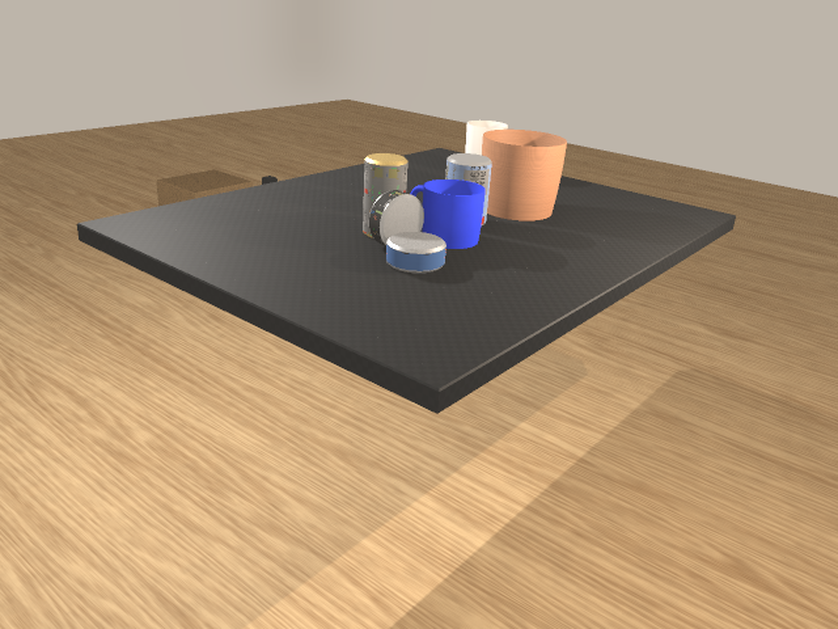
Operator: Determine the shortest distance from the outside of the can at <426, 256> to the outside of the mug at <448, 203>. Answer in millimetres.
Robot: about 38 millimeters
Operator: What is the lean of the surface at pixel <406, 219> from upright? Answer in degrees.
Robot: about 0 deg
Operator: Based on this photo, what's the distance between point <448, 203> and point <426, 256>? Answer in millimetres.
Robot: about 121 millimeters
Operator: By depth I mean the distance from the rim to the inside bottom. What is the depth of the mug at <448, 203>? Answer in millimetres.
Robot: about 82 millimeters
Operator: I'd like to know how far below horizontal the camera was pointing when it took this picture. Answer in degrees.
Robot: about 25 deg
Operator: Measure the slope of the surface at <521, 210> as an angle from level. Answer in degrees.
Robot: about 83 deg
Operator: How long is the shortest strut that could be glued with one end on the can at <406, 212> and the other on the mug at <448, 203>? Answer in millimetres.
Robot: about 7 millimeters
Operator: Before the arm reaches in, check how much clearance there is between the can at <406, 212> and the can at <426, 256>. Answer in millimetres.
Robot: about 11 millimeters
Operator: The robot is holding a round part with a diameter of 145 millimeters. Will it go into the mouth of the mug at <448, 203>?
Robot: no
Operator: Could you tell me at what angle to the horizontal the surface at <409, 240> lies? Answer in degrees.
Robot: about 0 deg
